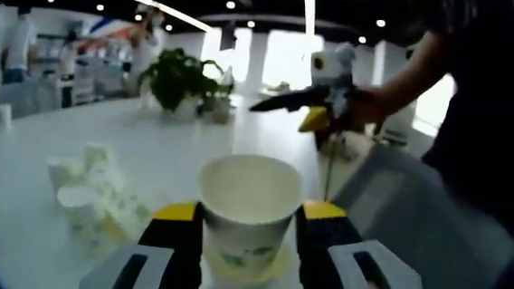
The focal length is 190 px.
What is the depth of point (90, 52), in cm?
354.2
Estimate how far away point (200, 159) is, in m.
0.462
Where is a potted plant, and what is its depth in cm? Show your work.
Pixel: (179, 83)
Endpoints: (158, 103), (203, 61)
Span in pixels = sqrt((203 - 158)**2 + (103 - 61)**2) = 62 px
Actual span ~ 25.4 cm
Depth = focal length * actual span / span in pixels = 190 * 25.4 / 62 = 77.8 cm
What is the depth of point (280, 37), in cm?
512.7
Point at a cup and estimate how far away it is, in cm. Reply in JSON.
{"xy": [239, 230], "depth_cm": 8.7}
